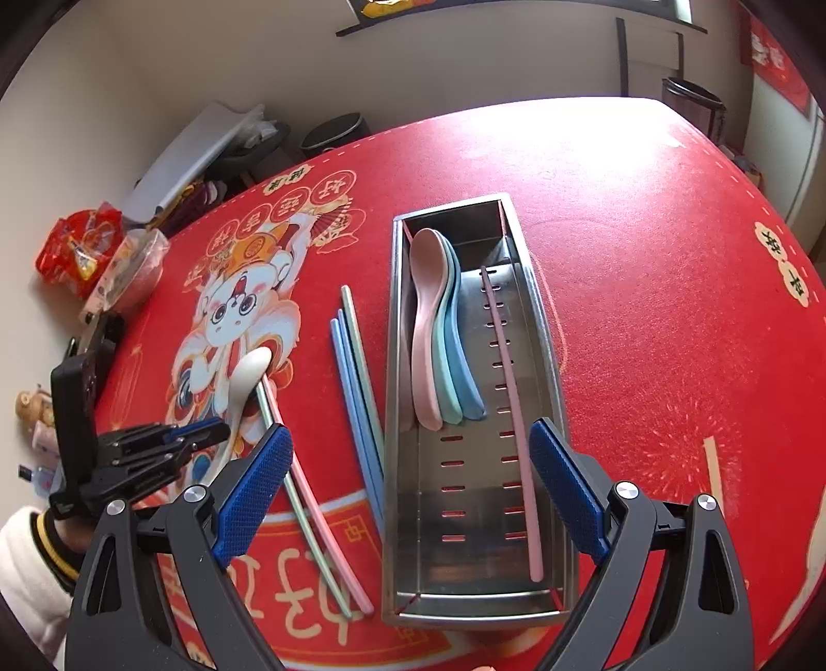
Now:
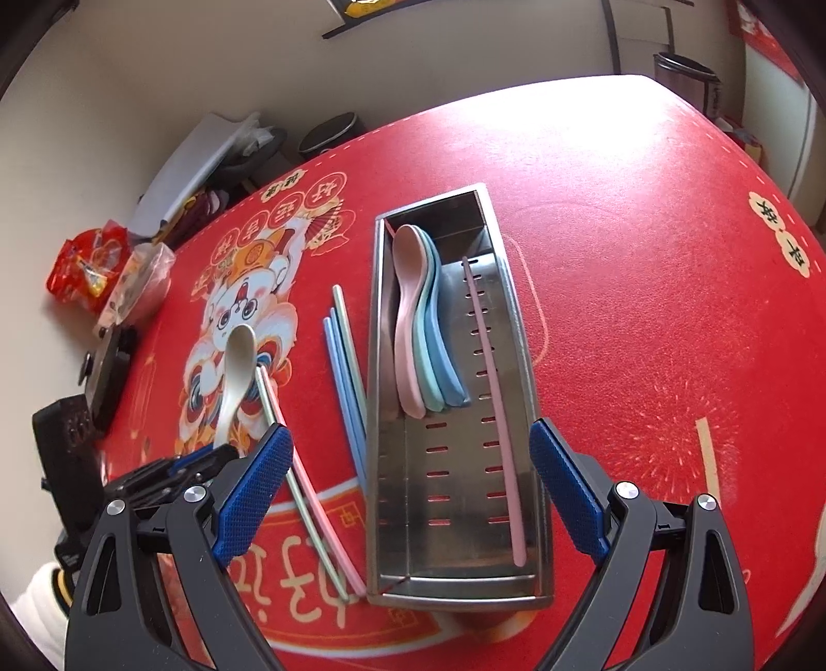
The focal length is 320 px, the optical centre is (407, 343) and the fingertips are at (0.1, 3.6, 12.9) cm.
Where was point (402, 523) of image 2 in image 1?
[414, 538]
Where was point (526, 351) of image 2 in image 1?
[554, 366]
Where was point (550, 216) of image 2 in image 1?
[568, 231]
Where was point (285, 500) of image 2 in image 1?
[282, 510]
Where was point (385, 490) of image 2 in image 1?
[402, 505]
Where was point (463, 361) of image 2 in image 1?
[480, 372]
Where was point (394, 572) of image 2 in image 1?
[406, 589]
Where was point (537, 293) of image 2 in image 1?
[556, 308]
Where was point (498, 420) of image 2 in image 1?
[518, 436]
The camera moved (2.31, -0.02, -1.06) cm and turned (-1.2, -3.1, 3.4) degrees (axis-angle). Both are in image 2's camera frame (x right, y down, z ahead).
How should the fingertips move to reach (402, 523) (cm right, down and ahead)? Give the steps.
In image 1: (414, 538)
Lens distortion: too large to triangulate
Depth by eye: about 17.6 cm
Right of the camera: about -0.3 cm
Down from the camera: about 11.2 cm
From the fingertips = (right, down, depth) - fingertips = (-0.3, 11.2, 17.6) - (0.1, 3.6, 12.9) = (-0.4, 7.6, 4.7) cm
Between the fingers? no
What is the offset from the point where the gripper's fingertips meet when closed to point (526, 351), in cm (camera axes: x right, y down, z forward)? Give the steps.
In image 1: (554, 366)
Lens distortion: too large to triangulate
Depth by eye: about 16.1 cm
Right of the camera: about 6.3 cm
Down from the camera: about 0.5 cm
From the fingertips = (right, down, depth) - fingertips = (6.3, 0.5, 16.1) - (0.1, 3.6, 12.9) = (6.2, -3.1, 3.2) cm
Between the fingers? no
